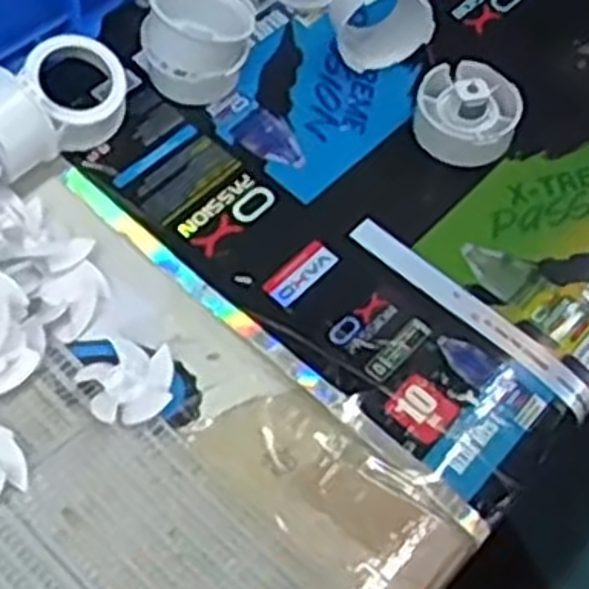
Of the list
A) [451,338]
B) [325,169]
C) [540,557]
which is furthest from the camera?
[540,557]

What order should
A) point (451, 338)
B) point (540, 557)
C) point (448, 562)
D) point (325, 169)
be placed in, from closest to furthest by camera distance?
point (448, 562) → point (451, 338) → point (325, 169) → point (540, 557)

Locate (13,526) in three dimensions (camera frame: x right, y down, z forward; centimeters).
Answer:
(-10.8, 8.9, 41.8)

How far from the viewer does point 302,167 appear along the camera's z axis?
517mm

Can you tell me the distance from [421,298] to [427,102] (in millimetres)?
111

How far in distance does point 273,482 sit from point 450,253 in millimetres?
141

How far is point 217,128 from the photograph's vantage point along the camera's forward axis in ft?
1.733

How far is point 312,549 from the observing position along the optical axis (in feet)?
1.382

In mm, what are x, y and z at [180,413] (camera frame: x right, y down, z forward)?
(-48, 50, 447)

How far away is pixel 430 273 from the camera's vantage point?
48.6cm

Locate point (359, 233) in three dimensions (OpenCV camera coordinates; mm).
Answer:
(32, -30, 500)

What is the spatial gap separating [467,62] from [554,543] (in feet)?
2.508

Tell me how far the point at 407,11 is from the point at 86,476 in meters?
0.287

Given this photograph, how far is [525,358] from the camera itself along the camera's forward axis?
46.5 cm

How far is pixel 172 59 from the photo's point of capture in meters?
0.503

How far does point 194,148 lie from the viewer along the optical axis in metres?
0.518

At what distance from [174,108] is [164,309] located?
0.118m

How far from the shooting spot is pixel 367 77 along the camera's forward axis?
54.8 cm

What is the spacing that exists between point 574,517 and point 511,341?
2.445 ft

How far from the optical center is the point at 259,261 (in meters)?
0.485

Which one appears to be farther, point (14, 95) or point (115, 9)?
point (115, 9)

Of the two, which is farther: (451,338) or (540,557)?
(540,557)

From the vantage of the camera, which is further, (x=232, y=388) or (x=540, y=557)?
(x=540, y=557)
